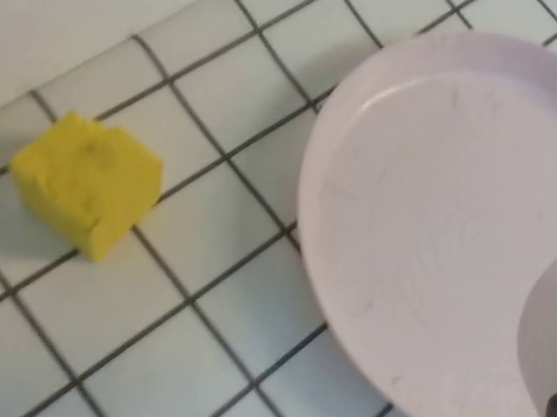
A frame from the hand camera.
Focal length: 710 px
The yellow foam cube near (86, 183) is roughly 46 mm across.
The distance between the lens and the yellow foam cube near (86, 183) is 251 mm.
